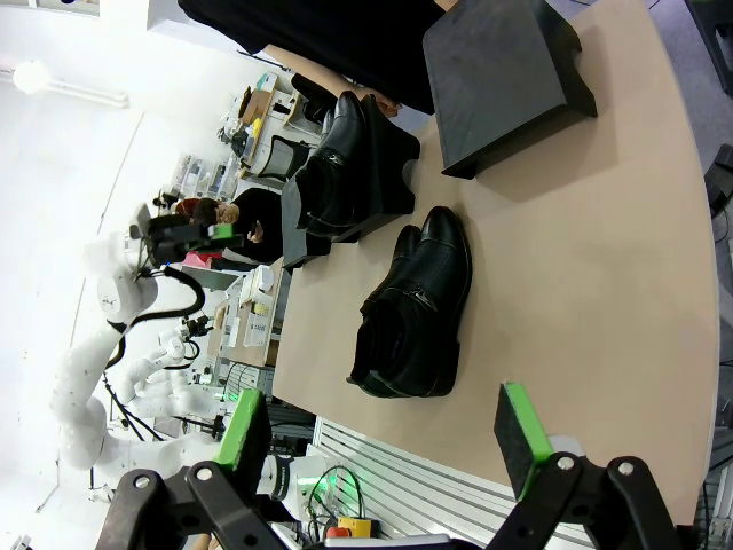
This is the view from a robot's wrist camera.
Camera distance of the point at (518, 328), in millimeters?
The camera is 439 millimeters from the point at (518, 328).
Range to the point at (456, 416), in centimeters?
49 centimeters from the camera.
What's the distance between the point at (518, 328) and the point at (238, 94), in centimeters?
Straight line: 544 centimeters.
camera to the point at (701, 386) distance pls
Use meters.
Maybe 0.24 meters.
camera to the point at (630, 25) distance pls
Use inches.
It's roughly 14 inches from the lens.
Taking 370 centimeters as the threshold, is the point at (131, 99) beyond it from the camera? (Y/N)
Y.
